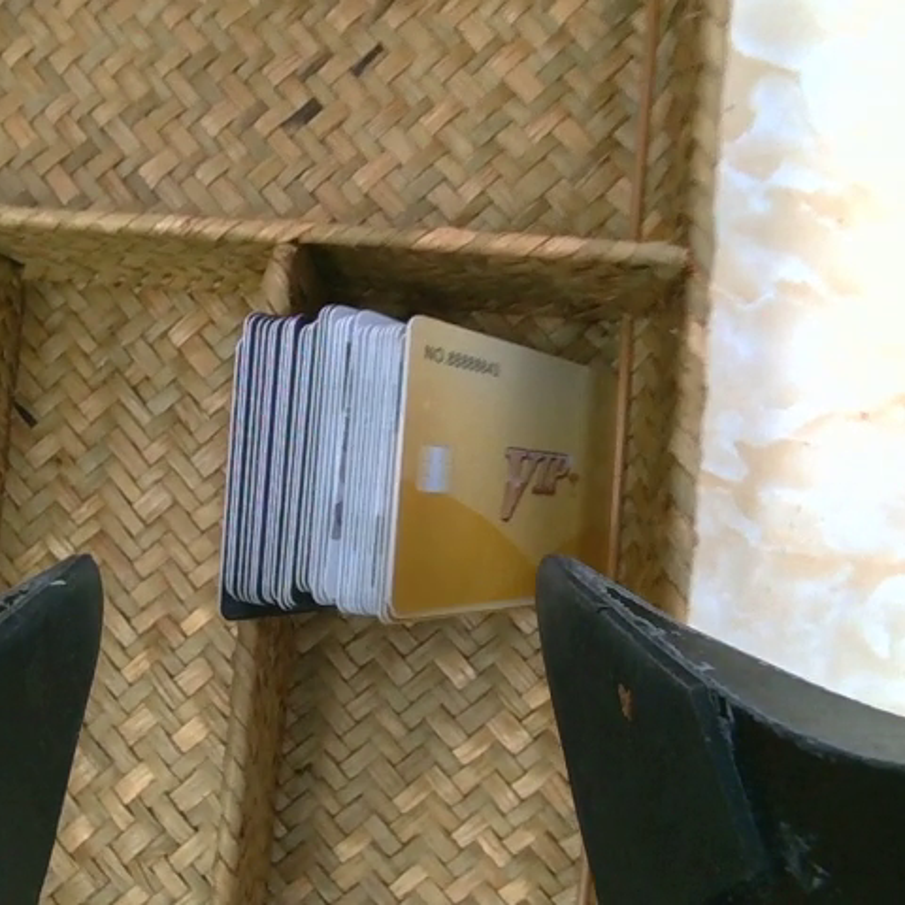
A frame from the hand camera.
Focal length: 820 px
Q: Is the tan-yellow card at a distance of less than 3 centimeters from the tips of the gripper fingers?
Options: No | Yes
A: No
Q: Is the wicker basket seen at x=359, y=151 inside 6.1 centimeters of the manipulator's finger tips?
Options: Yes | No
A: No
